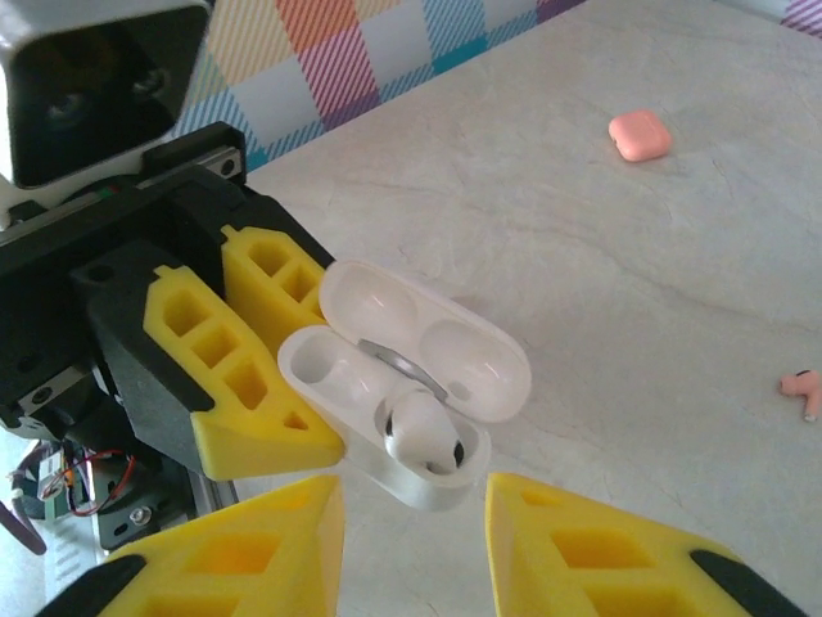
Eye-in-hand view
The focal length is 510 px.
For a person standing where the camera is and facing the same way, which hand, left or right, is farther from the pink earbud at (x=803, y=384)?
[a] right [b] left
[b]
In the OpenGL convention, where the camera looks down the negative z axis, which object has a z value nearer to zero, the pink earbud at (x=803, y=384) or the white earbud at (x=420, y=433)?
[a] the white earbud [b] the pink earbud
[a]
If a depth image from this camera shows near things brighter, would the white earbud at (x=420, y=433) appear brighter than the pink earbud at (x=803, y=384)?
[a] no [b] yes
[b]
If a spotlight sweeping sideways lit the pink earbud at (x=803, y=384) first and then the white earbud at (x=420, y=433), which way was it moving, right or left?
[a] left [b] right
[a]
